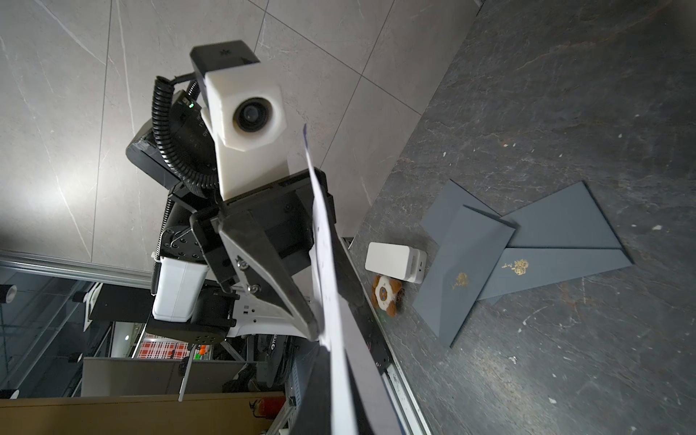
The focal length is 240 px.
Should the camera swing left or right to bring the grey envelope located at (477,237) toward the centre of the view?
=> right
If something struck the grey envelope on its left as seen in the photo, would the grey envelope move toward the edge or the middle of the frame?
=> the edge
